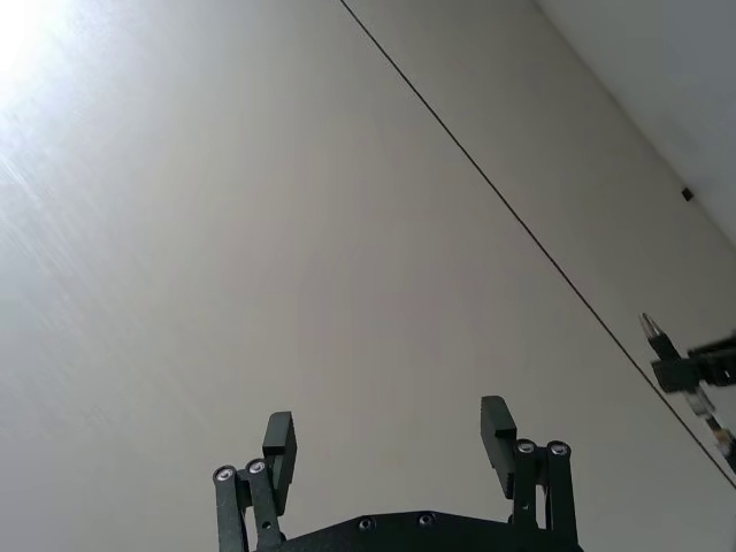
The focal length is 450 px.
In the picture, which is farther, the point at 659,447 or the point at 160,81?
the point at 659,447

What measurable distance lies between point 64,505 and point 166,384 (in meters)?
0.081

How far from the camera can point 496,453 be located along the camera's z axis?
0.162 metres

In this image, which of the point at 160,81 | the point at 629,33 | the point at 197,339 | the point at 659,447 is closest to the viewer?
the point at 197,339

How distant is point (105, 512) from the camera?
257 millimetres

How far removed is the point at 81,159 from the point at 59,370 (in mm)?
163

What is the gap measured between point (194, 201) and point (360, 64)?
275 mm

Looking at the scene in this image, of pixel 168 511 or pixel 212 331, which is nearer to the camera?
pixel 168 511

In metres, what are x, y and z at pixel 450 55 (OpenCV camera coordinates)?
(0.105, -0.278, 0.586)

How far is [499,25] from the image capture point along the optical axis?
669mm

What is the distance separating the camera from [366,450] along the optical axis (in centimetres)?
33.6

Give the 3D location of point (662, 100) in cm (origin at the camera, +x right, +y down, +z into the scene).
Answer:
(47.6, -27.4, 72.8)

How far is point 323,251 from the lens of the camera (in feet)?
1.317

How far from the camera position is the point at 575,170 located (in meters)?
0.606

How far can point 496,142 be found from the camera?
1.824 ft

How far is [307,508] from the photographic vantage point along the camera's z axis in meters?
0.302

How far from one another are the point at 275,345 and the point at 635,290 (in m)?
0.459

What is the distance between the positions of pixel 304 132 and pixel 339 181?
0.206ft

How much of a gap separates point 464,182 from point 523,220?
0.083m

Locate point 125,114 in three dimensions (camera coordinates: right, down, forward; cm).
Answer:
(-20.4, -13.0, 37.6)

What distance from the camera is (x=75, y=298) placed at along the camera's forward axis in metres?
0.299

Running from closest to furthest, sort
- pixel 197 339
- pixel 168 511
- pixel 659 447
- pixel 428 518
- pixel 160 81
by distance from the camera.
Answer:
pixel 428 518 < pixel 168 511 < pixel 197 339 < pixel 160 81 < pixel 659 447

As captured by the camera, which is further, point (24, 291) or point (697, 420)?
point (697, 420)
